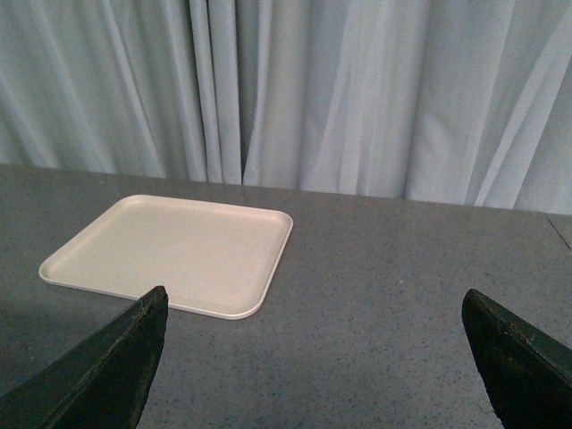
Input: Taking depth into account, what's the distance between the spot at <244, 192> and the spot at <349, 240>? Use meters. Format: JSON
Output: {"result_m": 0.236}
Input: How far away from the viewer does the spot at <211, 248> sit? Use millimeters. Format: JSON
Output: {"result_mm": 523}
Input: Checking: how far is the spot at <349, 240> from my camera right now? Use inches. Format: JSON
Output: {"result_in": 21.1}
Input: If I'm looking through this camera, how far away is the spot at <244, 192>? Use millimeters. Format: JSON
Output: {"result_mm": 674}
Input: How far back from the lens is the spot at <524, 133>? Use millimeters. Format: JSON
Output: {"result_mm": 513}
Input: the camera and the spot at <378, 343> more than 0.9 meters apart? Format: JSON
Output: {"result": false}
